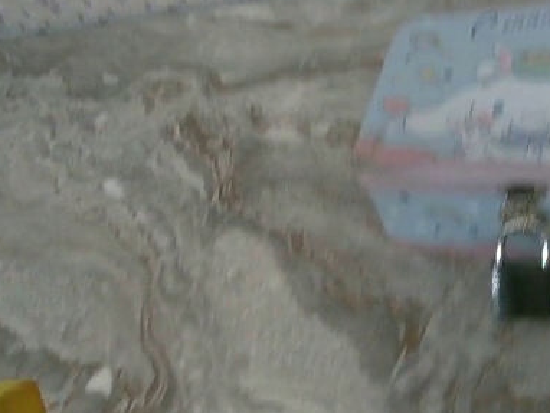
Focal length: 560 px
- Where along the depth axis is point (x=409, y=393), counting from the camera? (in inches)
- 11.2 inches
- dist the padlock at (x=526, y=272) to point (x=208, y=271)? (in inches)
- 8.2 inches
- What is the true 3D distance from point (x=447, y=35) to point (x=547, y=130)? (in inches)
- 3.9 inches
